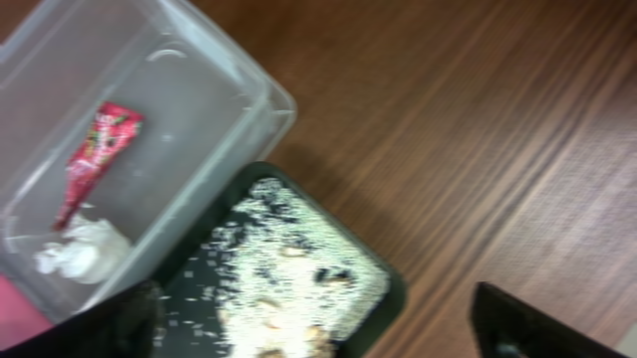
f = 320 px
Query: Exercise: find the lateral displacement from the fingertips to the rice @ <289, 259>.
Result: left 27mm
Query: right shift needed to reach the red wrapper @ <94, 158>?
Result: no
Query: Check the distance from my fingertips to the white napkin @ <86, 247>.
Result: roughly 286mm
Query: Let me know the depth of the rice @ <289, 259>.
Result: roughly 317mm
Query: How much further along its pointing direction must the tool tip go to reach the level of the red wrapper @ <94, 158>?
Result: roughly 223mm
